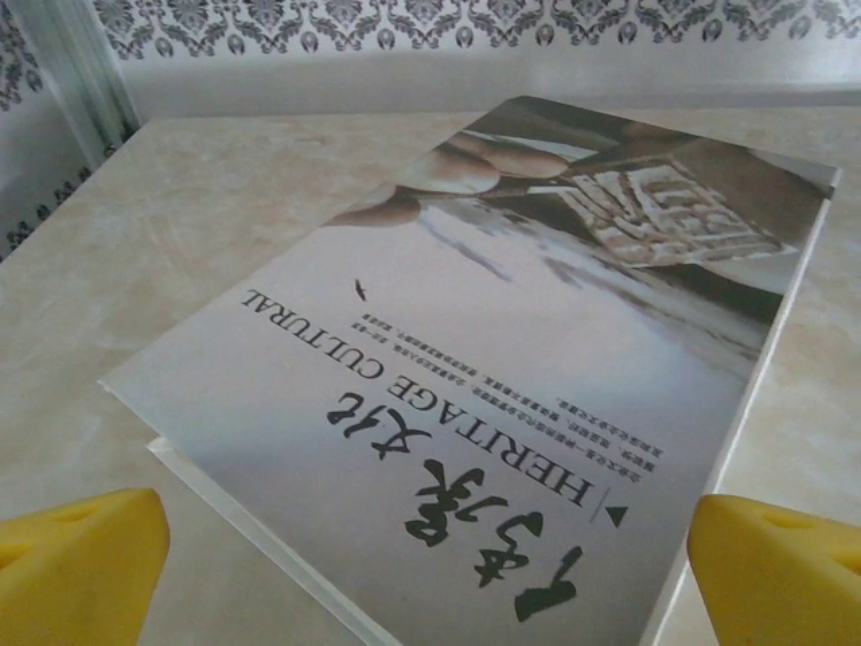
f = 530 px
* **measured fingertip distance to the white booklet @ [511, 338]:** 9 centimetres
